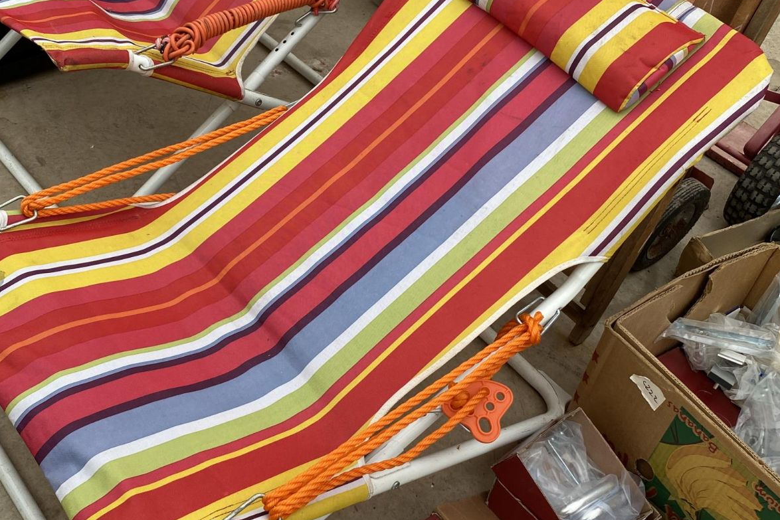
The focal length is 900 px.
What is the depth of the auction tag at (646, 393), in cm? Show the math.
Opposite edges: (633, 373), (659, 408)
Actual span ≈ 9.0 cm
Span in the image = √((659 − 633)² + (408 − 373)²) = 44 px
Depth = focal length × actual span / span in the image = 900 × 9.0 / 44 = 184.1 cm
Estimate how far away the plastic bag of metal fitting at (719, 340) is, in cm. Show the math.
Opposite edges: (667, 338), (766, 329)
Actual span ≈ 23.5 cm
Span in the image = √((766 − 667)² + (338 − 329)²) = 99 px
Depth = focal length × actual span / span in the image = 900 × 23.5 / 99 = 213.6 cm
